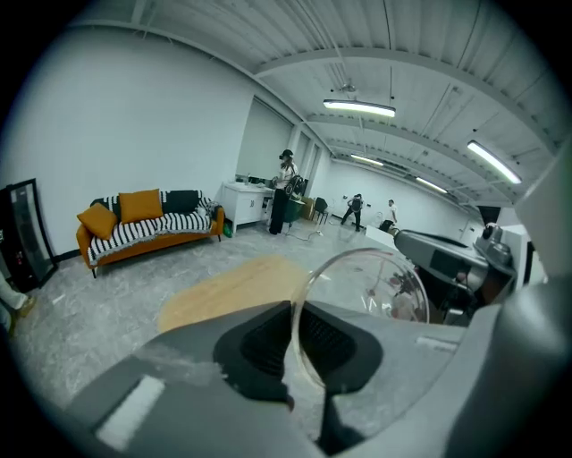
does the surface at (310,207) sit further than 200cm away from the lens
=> Yes
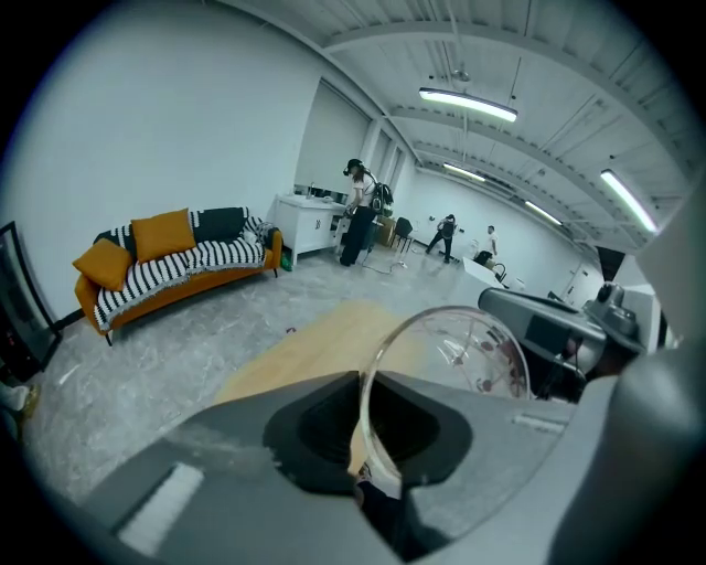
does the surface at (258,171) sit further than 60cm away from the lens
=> Yes
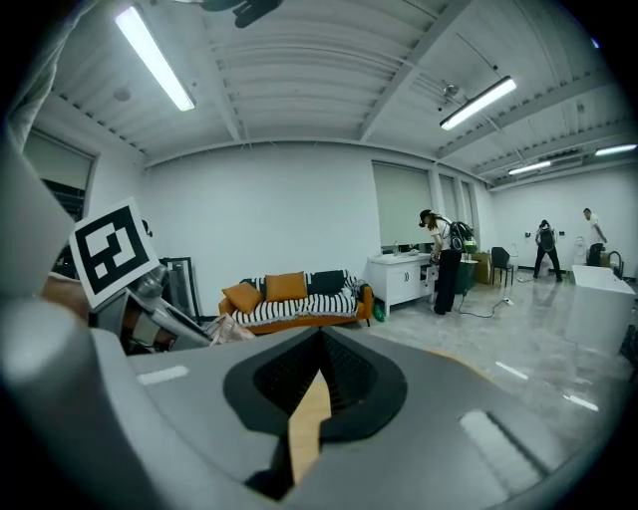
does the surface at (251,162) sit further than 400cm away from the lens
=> No
